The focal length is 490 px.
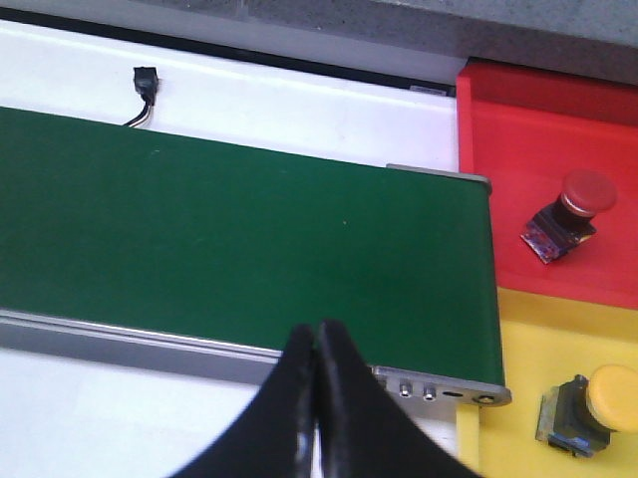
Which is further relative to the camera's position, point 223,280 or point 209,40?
point 209,40

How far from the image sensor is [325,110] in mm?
486

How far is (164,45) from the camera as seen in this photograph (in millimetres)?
518

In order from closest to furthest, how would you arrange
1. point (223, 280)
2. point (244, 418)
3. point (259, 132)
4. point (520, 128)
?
point (244, 418), point (223, 280), point (259, 132), point (520, 128)

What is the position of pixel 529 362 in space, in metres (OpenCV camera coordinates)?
(0.154, 0.098, 0.357)

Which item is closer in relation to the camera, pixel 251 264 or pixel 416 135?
pixel 251 264

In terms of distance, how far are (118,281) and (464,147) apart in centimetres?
30.1

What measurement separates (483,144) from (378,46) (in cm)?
14.1

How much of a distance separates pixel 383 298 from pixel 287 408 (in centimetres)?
22.9

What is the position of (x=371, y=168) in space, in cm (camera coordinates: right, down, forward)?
(4.0, -4.2, 35.6)

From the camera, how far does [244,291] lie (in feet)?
0.968

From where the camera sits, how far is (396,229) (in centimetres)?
33.0

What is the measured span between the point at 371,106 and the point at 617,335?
29.3 cm

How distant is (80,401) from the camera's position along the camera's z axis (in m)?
0.318

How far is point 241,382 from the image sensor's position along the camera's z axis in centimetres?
33.4

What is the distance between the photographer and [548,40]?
43.9 centimetres

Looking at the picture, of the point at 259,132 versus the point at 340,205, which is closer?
the point at 340,205

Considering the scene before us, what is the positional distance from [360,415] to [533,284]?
32.2cm

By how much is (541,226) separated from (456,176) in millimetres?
92

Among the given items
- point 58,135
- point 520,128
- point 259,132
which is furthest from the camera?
point 520,128

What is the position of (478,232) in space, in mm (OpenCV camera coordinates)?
(111, 4, 334)

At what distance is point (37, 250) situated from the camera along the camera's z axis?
11.71 inches

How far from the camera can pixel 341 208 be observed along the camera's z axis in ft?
1.099
